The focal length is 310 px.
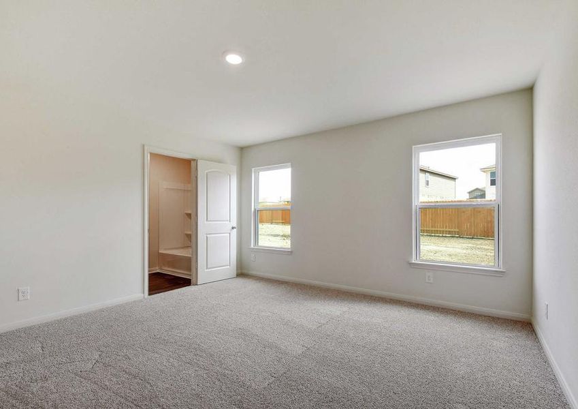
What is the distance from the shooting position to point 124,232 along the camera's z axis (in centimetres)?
391

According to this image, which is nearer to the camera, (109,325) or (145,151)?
(109,325)

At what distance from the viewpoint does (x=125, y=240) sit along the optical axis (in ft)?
12.9

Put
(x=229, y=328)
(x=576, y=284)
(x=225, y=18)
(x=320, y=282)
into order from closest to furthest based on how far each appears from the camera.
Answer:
(x=576, y=284), (x=225, y=18), (x=229, y=328), (x=320, y=282)

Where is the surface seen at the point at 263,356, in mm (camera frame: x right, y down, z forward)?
(-191, 1155, 2367)

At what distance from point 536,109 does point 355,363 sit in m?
2.83

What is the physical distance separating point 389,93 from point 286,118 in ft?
4.50

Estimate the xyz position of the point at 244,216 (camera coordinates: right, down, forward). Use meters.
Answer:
(-0.80, 0.22, 5.63)

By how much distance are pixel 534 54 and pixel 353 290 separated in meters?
3.18

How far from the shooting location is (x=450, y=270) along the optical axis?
3562 mm

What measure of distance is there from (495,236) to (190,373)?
10.7 feet

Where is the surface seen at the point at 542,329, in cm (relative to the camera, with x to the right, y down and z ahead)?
(208, 103, 256)

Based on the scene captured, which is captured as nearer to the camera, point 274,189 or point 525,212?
point 525,212

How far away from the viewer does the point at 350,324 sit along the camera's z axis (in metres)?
3.05

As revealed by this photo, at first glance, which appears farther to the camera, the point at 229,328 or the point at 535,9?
the point at 229,328

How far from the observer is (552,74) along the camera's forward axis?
7.53 feet

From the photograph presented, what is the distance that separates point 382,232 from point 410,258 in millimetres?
463

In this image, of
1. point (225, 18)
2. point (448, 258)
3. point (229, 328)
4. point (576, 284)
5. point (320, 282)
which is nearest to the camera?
point (576, 284)

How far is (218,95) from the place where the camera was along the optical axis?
131 inches

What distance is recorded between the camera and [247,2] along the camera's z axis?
1878 mm

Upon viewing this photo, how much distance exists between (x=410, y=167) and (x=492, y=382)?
246 cm

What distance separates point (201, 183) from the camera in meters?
4.89

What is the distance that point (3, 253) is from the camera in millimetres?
2908
